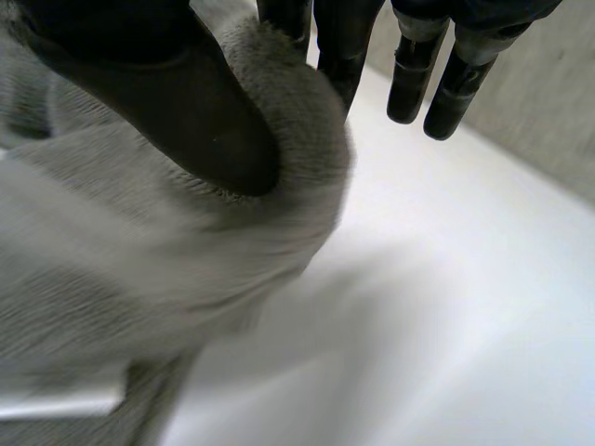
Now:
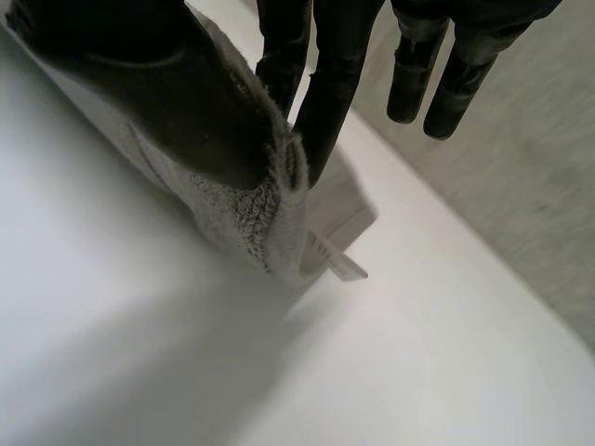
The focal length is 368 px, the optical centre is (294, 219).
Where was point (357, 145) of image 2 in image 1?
[484, 171]
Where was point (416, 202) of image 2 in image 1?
[580, 231]
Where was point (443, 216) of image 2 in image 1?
out of view
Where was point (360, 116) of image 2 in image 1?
[479, 136]
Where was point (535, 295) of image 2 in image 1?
out of view
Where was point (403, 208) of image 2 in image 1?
[564, 243]
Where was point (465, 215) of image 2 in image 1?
out of view
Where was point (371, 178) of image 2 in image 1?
[511, 210]
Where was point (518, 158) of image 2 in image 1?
out of view
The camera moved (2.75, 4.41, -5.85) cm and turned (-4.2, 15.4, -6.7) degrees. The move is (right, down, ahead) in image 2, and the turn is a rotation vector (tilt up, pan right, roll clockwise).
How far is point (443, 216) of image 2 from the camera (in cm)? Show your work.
Match in image 1: out of view, so can't triangulate
Depth by eye ~ 63.1 cm
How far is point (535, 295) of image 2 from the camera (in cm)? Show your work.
Match in image 1: out of view, so can't triangulate
Depth by eye ~ 61.7 cm
